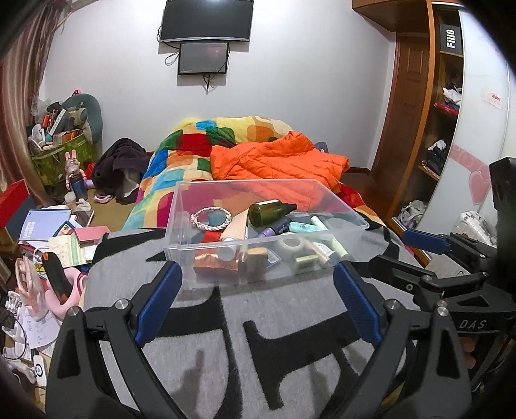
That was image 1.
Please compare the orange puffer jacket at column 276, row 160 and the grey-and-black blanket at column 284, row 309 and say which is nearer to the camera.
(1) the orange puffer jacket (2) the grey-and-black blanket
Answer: (2)
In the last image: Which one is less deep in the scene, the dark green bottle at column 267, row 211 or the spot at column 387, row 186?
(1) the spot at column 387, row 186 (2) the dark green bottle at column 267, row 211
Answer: (2)
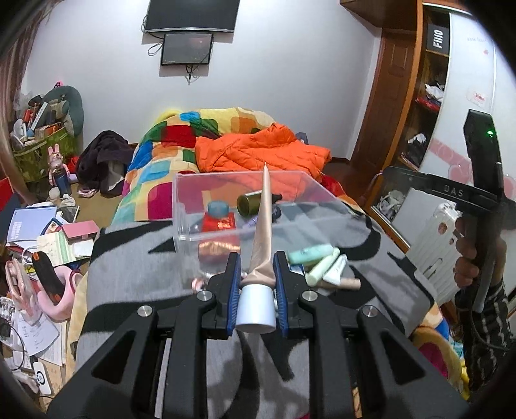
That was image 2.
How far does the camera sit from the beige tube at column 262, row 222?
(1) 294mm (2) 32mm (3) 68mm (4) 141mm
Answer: (4)
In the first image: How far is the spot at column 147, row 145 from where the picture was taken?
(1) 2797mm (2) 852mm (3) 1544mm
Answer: (3)
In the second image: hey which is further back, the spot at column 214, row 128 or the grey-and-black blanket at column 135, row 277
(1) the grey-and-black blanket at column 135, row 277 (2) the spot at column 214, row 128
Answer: (2)
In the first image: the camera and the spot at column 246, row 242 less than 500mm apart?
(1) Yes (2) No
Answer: (1)
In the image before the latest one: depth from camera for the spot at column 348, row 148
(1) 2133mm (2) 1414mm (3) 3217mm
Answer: (1)
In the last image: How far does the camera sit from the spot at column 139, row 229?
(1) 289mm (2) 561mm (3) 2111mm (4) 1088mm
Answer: (1)
